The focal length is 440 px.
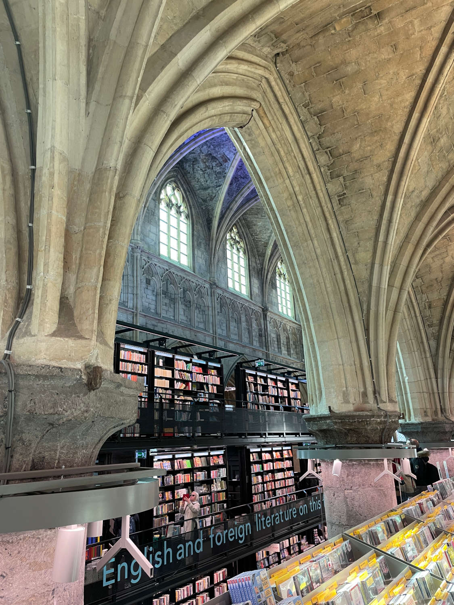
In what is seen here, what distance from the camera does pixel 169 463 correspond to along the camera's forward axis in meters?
9.14

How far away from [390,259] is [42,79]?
5.78 m

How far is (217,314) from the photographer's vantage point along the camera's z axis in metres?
16.1

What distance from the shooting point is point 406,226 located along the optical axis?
24.8ft

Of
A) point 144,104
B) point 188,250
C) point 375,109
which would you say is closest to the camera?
point 144,104

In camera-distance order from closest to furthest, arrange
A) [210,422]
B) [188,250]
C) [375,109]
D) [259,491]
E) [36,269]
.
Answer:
[36,269]
[375,109]
[210,422]
[259,491]
[188,250]

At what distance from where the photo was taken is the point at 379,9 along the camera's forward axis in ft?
19.0

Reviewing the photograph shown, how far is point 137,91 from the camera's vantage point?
300 centimetres

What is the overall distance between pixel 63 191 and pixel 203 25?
2011mm

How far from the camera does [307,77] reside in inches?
252

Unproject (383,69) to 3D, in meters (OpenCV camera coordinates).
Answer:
(2.26, -3.38, 6.30)

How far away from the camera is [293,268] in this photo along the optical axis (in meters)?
6.86

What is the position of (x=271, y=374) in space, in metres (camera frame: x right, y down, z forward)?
(1.45, 2.33, 14.13)

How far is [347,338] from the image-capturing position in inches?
256

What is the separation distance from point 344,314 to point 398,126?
3.00m

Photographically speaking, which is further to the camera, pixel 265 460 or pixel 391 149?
pixel 265 460

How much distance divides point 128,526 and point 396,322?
5898mm

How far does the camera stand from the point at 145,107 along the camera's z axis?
10.6ft

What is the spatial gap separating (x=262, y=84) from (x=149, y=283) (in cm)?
818

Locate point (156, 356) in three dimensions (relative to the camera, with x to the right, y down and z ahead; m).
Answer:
(-1.67, 1.28, 10.36)

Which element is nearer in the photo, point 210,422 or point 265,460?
point 210,422

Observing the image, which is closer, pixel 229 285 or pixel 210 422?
pixel 210 422

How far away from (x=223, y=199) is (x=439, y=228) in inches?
355
